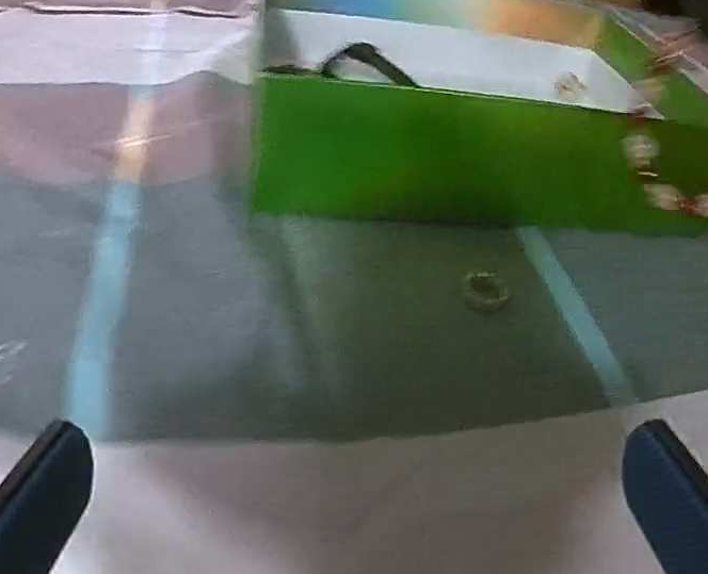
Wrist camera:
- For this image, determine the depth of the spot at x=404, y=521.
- 20.1 centimetres
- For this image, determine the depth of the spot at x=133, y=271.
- 26.7 centimetres
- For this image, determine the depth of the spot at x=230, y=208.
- 31.0 centimetres
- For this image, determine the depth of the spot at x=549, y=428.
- 23.8 centimetres
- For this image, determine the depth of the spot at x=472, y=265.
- 30.5 centimetres
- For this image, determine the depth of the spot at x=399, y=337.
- 26.4 centimetres
